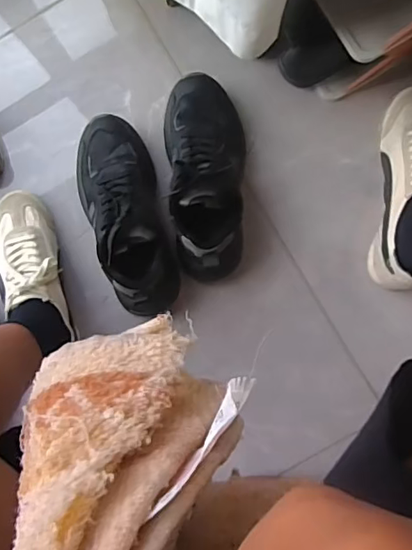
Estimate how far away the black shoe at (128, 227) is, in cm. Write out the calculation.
Edges: (101, 114), (151, 316)
Physical size across the view ≈ 30.4 cm
Apparent size = √((151 - 101)² + (316 - 114)²) = 208 px
Focal length ≈ 500 px
Depth = focal length × physical size / apparent size = 500 × 30.4 / 208 = 73.1 cm
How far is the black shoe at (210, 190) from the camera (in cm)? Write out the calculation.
Edges: (203, 73), (203, 281)
Physical size across the view ≈ 30.4 cm
Apparent size = 281 - 73 = 208 px
Depth = focal length × physical size / apparent size = 500 × 30.4 / 208 = 73.1 cm
